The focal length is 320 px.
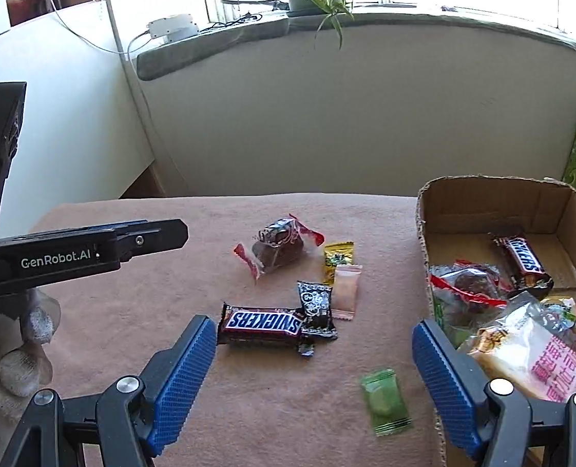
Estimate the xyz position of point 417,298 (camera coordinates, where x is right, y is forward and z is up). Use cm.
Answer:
(10.4, 23.8, -5.3)

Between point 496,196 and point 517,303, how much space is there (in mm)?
126

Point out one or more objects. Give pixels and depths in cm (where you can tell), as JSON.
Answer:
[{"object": "pink blanket", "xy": [258, 454], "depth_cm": 16.7}, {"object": "green sweet", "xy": [384, 401], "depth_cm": 17.7}, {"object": "red-tied clear bag", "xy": [466, 287]}, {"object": "black-and-white packet", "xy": [318, 308], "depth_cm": 23.4}]

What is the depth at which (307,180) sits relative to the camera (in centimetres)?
81.5

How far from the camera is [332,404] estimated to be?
187mm

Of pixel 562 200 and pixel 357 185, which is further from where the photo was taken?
pixel 357 185

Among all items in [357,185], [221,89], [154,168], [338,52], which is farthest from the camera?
[154,168]

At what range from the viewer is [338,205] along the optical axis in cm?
34.2

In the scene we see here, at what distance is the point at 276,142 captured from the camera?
0.759 m

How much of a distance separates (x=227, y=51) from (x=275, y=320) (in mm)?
634

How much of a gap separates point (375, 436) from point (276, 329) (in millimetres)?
102

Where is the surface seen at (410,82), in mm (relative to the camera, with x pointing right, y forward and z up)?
(256, 588, 327)

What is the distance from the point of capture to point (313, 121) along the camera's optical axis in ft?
2.301

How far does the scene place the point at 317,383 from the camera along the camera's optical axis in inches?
7.91

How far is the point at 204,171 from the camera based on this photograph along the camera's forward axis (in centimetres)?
86.2

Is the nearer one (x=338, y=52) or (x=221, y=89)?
(x=338, y=52)

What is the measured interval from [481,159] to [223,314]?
0.716 meters

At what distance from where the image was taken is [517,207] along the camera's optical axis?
9.63 inches
